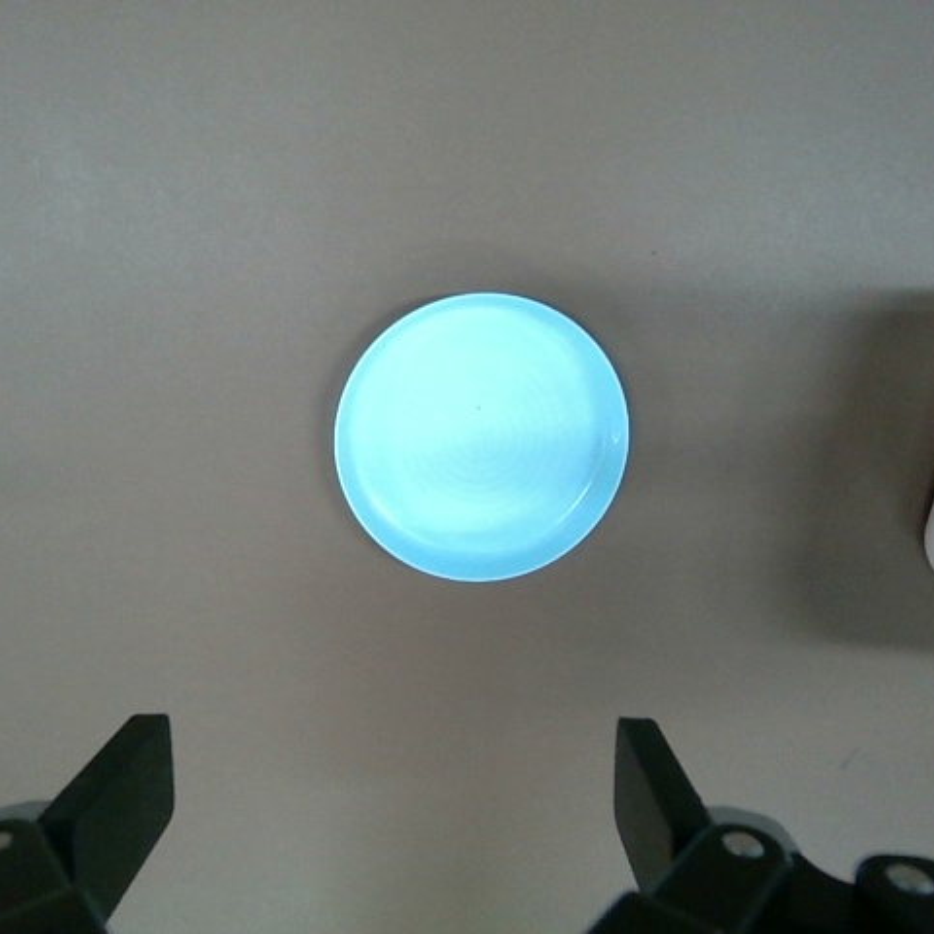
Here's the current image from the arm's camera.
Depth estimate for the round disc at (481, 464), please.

491 millimeters.

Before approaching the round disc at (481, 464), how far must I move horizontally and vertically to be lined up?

Right by 37 millimeters and up by 41 millimeters.

